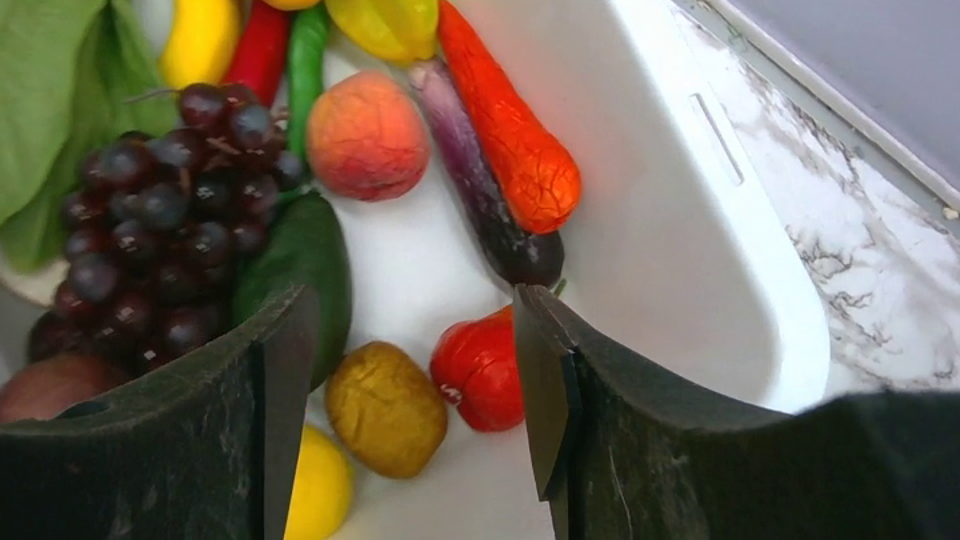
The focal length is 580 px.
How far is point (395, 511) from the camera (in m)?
0.26
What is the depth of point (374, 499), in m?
0.28
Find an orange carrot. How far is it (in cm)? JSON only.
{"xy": [531, 160], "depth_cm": 27.5}
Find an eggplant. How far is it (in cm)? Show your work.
Pixel: (523, 254)
Edge pixels: (408, 76), (548, 285)
Span in pixels = sqrt((548 - 408)**2 + (285 - 76)**2) = 252 px
True span ~ 14.2 cm
Distance from the camera = focal length * true span / span in pixels = 580 * 14.2 / 252 = 32.7 cm
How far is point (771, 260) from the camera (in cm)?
21.0
